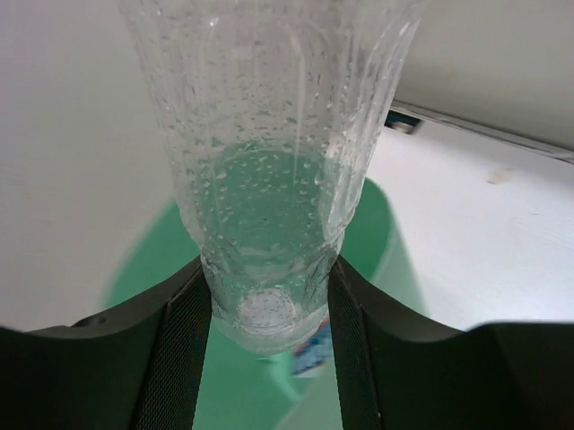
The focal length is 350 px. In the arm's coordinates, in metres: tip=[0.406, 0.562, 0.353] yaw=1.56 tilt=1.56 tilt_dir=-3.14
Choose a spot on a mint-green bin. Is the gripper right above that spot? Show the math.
Mint-green bin: pixel (249, 391)
Where the gripper would land: (422, 402)
Offset right in the picture ≈ -0.145 m
Offset up in the picture ≈ 0.000 m
Picture right, in the arm's axes = (cos(yaw), sin(yaw)) = (cos(1.56), sin(1.56)) = (0.011, 1.000)
Picture up, in the arm's axes = (-sin(yaw), cos(yaw)) = (-1.000, 0.011)
Move = offset right × picture right + offset up × picture up = -0.145 × (0.011, 1.000) + 0.000 × (-1.000, 0.011) = (-0.002, -0.145) m
New position = tip + move = (0.406, 0.562) + (-0.002, -0.145) = (0.404, 0.417) m
Length of the move = √((-0.002)² + (-0.145)²) = 0.145 m
Lined up (within 0.02 m)? 0.145 ≥ 0.02, so no
